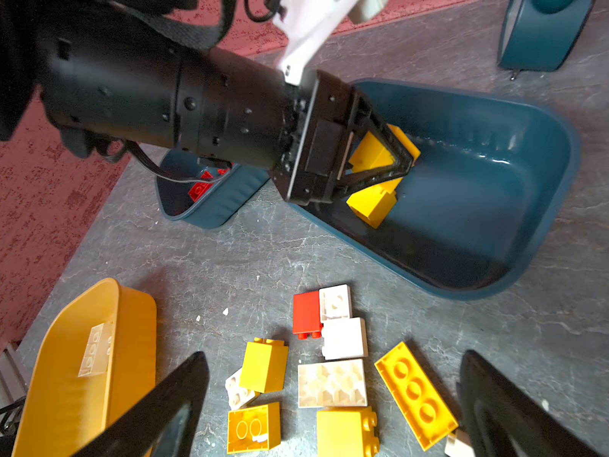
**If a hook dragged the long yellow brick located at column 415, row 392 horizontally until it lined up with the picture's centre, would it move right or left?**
Left.

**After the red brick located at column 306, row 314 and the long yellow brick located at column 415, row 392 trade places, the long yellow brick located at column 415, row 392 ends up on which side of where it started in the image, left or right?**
Left.

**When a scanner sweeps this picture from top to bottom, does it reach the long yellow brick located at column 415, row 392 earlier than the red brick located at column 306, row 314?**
No.

